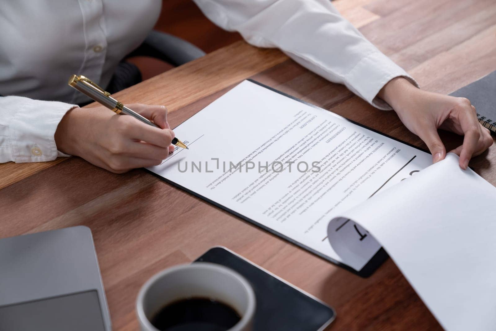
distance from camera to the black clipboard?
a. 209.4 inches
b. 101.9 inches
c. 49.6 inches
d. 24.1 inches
d.
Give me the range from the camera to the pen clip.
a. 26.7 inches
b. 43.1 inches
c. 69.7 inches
a.
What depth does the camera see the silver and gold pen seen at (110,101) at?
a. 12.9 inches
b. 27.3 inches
b.
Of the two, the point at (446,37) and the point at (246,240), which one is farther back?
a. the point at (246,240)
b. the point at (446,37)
b.
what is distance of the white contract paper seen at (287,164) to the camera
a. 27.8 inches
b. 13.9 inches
a.
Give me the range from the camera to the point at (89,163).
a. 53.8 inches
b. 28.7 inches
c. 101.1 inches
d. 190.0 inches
b.
